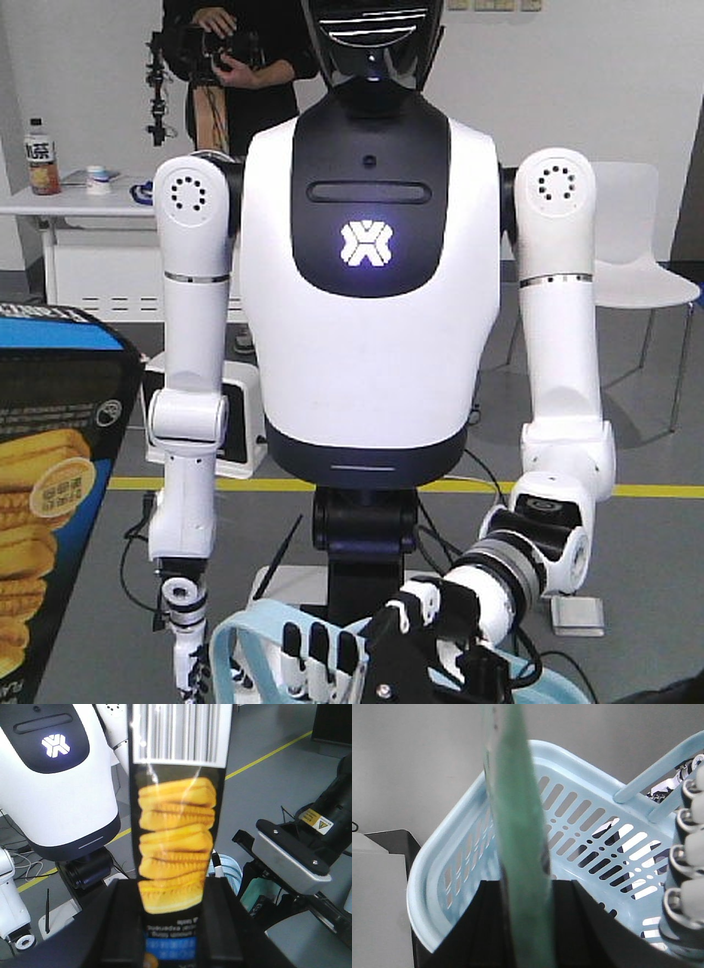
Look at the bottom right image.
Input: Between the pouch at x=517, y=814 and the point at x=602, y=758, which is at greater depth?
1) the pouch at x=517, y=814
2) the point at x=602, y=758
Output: 2
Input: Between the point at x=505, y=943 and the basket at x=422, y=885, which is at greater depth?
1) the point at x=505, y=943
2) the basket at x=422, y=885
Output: 2
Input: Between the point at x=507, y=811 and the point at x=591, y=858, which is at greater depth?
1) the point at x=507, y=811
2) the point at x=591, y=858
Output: 2
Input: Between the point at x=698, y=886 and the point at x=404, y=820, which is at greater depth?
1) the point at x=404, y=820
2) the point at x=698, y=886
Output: 1
